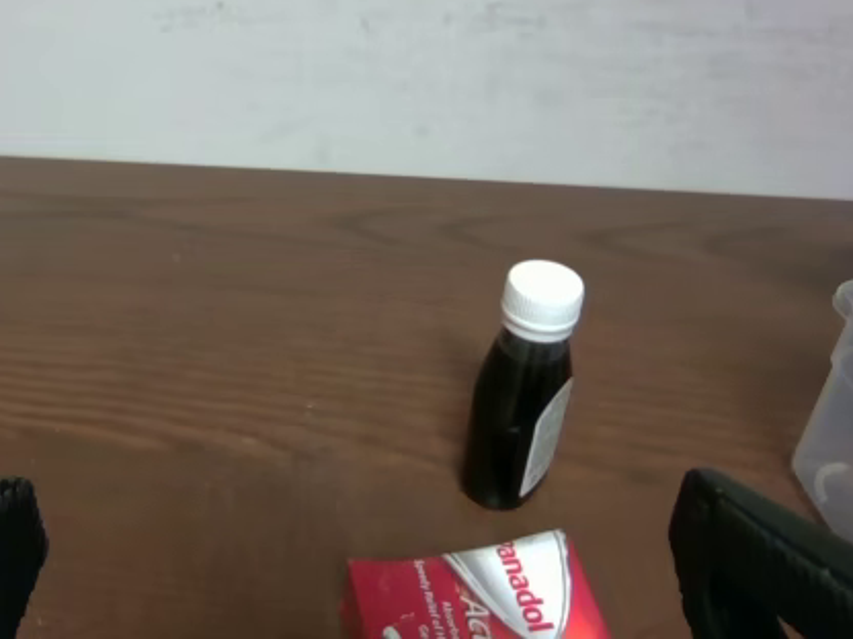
If objects were handed over in order from the top of the image to the bottom, which of the bottle seen at [525, 379] or the red packet seen at [497, 590] would be handed over first?
Answer: The bottle.
Using the usual image convention with the origin at the top-left corner, which has a smaller row index: the red packet seen at [497, 590] or the bottle seen at [525, 379]?
Answer: The bottle.
